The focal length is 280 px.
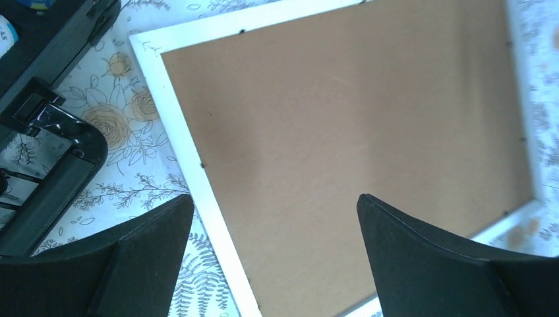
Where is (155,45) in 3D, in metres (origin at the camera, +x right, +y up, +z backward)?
(-0.107, 0.098, -0.239)

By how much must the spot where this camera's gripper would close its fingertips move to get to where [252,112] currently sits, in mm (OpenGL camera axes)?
(-25, 67, -130)

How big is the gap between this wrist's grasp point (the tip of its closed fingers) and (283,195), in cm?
15.0

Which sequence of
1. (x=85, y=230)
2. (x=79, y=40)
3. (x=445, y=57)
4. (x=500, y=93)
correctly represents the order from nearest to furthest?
(x=79, y=40)
(x=85, y=230)
(x=445, y=57)
(x=500, y=93)

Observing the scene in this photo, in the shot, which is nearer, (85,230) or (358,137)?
(85,230)

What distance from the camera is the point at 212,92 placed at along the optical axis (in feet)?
0.869

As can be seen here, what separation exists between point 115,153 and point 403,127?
1.007 feet

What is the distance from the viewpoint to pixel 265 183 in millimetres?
291

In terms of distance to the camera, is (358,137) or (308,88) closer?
(308,88)

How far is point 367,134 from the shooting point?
32.3 cm

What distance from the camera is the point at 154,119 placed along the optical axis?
0.252m

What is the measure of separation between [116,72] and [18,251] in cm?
15.7

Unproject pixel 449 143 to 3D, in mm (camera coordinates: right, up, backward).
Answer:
(218, 23, -363)

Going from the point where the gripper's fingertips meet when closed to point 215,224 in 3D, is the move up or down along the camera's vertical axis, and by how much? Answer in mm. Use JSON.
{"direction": "down", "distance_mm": 43}

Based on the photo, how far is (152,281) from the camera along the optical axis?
0.101m

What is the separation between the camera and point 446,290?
71mm

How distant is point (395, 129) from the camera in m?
0.335

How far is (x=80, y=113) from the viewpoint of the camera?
233 mm

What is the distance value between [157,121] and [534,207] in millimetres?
545

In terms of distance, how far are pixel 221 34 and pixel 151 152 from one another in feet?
0.411

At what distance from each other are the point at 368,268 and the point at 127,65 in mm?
333

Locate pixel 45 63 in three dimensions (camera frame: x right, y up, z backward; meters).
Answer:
(-0.156, 0.065, -0.186)

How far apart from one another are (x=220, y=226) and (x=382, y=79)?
239 mm

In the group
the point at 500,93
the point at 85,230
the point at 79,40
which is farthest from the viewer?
the point at 500,93

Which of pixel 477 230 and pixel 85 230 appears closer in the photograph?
pixel 85 230

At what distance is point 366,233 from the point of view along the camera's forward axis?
0.136 metres

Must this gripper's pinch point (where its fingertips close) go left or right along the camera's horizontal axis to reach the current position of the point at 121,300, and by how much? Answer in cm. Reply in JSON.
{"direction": "left", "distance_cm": 4.4}
